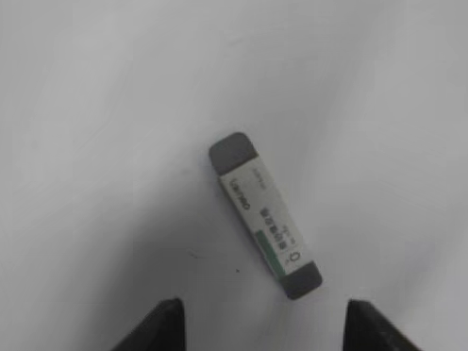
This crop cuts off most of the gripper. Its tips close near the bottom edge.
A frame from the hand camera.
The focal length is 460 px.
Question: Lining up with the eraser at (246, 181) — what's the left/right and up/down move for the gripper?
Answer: 0.6 centimeters left, 2.7 centimeters up.

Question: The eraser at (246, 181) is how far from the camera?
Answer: Approx. 16.3 centimeters.

